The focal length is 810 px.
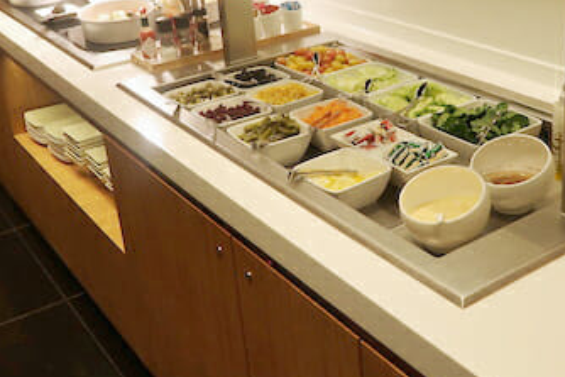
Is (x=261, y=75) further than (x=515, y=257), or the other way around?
(x=261, y=75)

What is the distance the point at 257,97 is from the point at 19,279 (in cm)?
130

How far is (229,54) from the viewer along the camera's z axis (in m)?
1.94

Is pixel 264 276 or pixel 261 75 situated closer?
pixel 264 276

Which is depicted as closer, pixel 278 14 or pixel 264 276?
pixel 264 276

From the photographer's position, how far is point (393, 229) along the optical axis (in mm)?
1250

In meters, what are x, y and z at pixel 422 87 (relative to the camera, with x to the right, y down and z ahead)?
(0.29, -0.21, 1.64)

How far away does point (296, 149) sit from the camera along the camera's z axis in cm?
149

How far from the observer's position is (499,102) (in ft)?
5.02

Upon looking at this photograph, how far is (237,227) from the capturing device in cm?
132

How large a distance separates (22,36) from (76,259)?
654mm

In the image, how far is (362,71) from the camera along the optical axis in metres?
1.82

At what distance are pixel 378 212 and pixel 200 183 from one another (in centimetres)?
31

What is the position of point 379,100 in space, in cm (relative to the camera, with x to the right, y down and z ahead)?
(20, -18, 162)

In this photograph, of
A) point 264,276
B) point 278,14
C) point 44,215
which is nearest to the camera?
point 264,276

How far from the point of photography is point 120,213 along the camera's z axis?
1.89 metres

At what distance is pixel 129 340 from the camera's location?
2.14 m

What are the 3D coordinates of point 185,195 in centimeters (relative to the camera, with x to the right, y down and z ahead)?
(-17, 1, 152)

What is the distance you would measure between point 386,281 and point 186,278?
0.65 metres

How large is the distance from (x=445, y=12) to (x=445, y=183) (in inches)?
28.7

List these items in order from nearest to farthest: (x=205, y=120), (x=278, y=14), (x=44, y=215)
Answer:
1. (x=205, y=120)
2. (x=278, y=14)
3. (x=44, y=215)

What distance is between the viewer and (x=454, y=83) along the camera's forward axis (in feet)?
5.48

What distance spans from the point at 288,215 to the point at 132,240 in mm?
701
